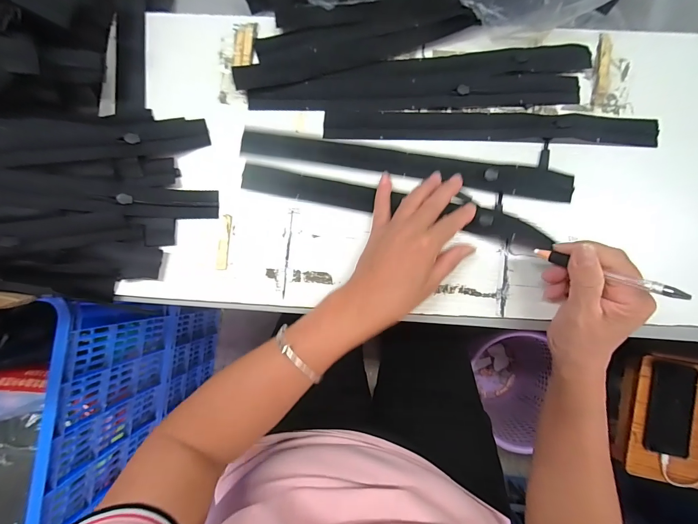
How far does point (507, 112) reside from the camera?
36.1 cm

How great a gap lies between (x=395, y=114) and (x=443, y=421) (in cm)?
40.0

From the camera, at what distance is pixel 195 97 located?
0.367 metres

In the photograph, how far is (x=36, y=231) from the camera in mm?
314

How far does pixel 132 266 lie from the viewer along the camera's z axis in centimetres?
35.1

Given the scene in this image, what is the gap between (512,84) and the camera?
1.166 ft

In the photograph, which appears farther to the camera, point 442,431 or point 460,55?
point 442,431

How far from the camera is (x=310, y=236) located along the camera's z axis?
1.168ft

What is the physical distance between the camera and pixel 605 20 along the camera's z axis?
14.67 inches

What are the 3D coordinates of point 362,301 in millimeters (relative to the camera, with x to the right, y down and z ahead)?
(12, 35, 298)

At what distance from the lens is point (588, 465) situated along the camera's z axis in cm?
31.1

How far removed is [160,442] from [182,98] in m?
0.342

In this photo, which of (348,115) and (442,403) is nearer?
(348,115)

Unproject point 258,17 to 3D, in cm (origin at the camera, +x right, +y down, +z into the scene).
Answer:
(-10.0, -27.0, 36.9)

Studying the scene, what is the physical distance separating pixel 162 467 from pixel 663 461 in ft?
2.765

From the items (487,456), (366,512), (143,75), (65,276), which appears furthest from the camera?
(487,456)

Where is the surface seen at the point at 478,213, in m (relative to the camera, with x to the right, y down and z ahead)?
(0.134, -0.050, 0.346)

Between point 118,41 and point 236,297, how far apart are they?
31.3 cm

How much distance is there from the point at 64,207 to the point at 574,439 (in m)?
0.533

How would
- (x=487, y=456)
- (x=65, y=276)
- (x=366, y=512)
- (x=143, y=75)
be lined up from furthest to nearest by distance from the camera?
(x=487, y=456), (x=143, y=75), (x=65, y=276), (x=366, y=512)

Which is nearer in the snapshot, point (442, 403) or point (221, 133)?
point (221, 133)

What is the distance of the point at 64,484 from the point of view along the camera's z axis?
521 millimetres

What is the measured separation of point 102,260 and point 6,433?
1.745ft
